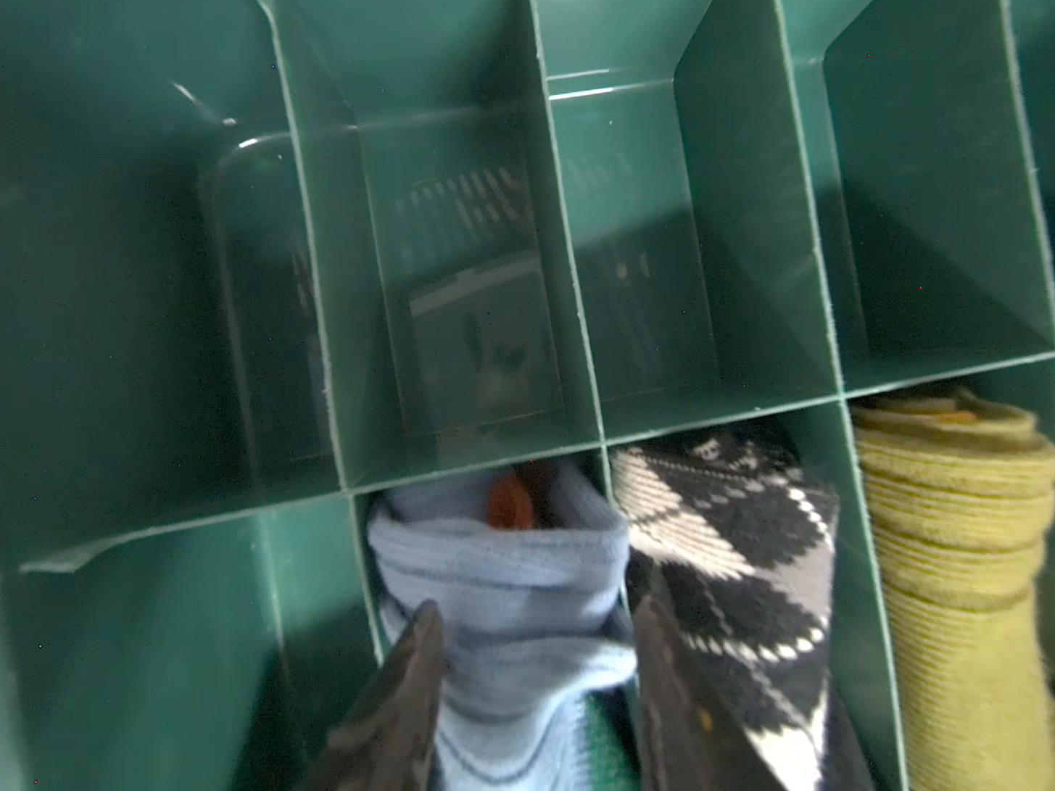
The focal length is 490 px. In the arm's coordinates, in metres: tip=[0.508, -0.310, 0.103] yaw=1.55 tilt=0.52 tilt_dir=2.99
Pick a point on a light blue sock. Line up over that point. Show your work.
Light blue sock: pixel (505, 576)
Going straight down, the gripper lands at: (528, 609)
Gap right in the image ≈ -0.004 m
Gap up in the image ≈ 0.006 m
Image right, in the arm's axes = (cos(yaw), sin(yaw)) = (cos(1.55), sin(1.55)) = (0.021, 1.000)
Image up, in the arm's axes = (-sin(yaw), cos(yaw)) = (-1.000, 0.021)
Move = gap right × image right + gap up × image up = -0.004 × (0.021, 1.000) + 0.006 × (-1.000, 0.021) = (-0.006, -0.004) m
Goal = tip + move = (0.508, -0.310) + (-0.006, -0.004) = (0.502, -0.314) m
Distance to move = √((-0.006)² + (-0.004)²) = 0.007 m
Lined up before the move (within 0.02 m)? 0.007 < 0.02, so yes
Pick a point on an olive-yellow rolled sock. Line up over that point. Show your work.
Olive-yellow rolled sock: pixel (951, 523)
Going straight down, the gripper lands at: (528, 609)
Gap right in the image ≈ 0.095 m
Gap up in the image ≈ 0.014 m
Image right, in the arm's axes = (cos(yaw), sin(yaw)) = (cos(1.55), sin(1.55)) = (0.021, 1.000)
Image up, in the arm's axes = (-sin(yaw), cos(yaw)) = (-1.000, 0.021)
Move = gap right × image right + gap up × image up = 0.095 × (0.021, 1.000) + 0.014 × (-1.000, 0.021) = (-0.012, 0.095) m
Goal = tip + move = (0.508, -0.310) + (-0.012, 0.095) = (0.496, -0.215) m
Distance to move = √((-0.012)² + 0.095²) = 0.096 m
Lined up before the move (within 0.02 m)? 0.096 ≥ 0.02, so no
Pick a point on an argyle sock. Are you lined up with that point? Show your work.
Argyle sock: pixel (732, 547)
Going straight down, the gripper lands at: (528, 609)
Gap right in the image ≈ 0.044 m
Gap up in the image ≈ 0.012 m
Image right, in the arm's axes = (cos(yaw), sin(yaw)) = (cos(1.55), sin(1.55)) = (0.021, 1.000)
Image up, in the arm's axes = (-sin(yaw), cos(yaw)) = (-1.000, 0.021)
Move = gap right × image right + gap up × image up = 0.044 × (0.021, 1.000) + 0.012 × (-1.000, 0.021) = (-0.011, 0.044) m
Goal = tip + move = (0.508, -0.310) + (-0.011, 0.044) = (0.497, -0.266) m
Distance to move = √((-0.011)² + 0.044²) = 0.045 m
Lined up (within 0.02 m)? 0.045 ≥ 0.02, so no
